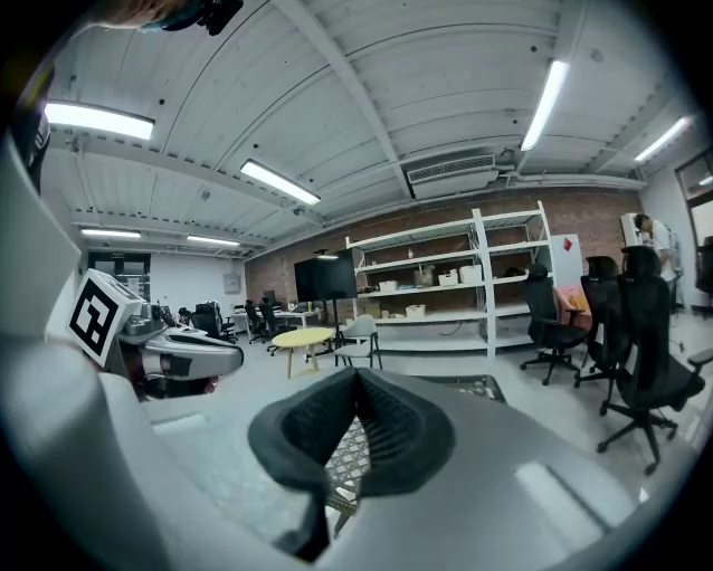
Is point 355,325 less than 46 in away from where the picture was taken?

No

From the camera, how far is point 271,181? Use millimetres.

1726 mm

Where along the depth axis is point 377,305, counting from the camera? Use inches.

103.6 in

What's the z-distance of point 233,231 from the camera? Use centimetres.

363.8 cm

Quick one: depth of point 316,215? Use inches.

140.6 in

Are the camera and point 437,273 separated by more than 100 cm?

Yes

